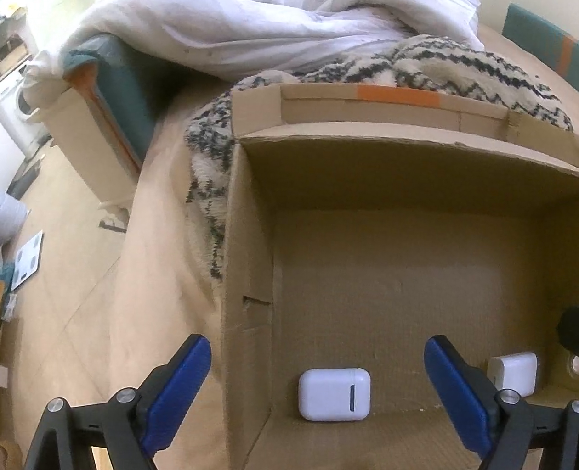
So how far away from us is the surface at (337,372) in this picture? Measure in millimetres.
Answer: 189 millimetres.
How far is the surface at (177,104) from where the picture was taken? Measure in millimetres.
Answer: Approximately 487 millimetres.
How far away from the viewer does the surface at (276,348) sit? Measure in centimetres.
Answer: It's about 21.6 centimetres away.
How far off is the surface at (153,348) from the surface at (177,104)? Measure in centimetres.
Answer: I'd say 45.1 centimetres.
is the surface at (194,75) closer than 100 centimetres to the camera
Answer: Yes.
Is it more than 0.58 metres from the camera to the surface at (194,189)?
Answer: No.
